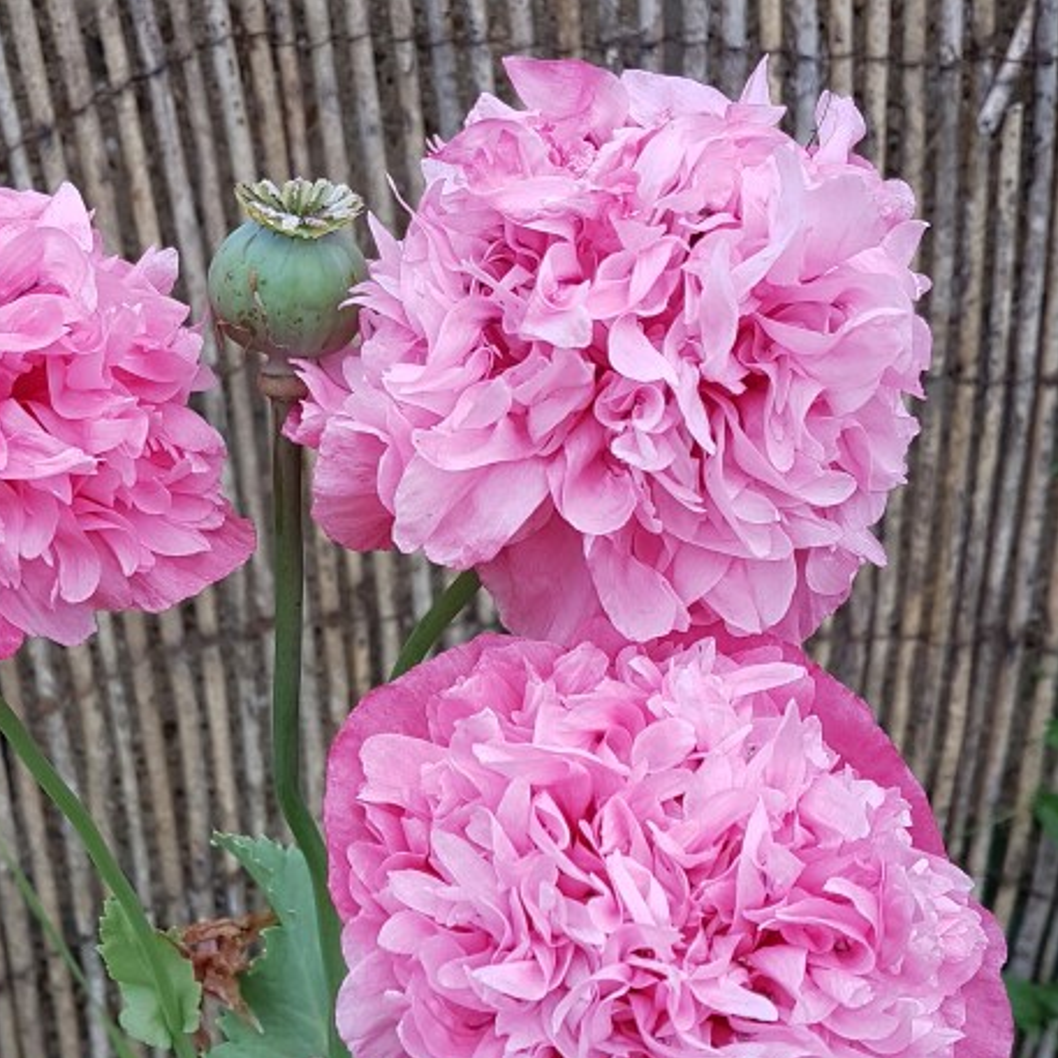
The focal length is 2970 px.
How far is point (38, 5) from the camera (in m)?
0.686
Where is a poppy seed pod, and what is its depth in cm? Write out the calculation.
Pixel: (290, 269)
Endpoints: (269, 359), (309, 179)
Span in the image = √((309 − 269)² + (359 − 179)²) = 184 px
Real span ≈ 2.7 cm
Depth = focal length × real span / span in the image = 2970 × 2.7 / 184 = 43.6 cm
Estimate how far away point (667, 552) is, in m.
0.418
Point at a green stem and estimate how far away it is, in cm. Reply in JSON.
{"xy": [295, 746], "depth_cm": 45.8}
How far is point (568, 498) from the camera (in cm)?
41.0
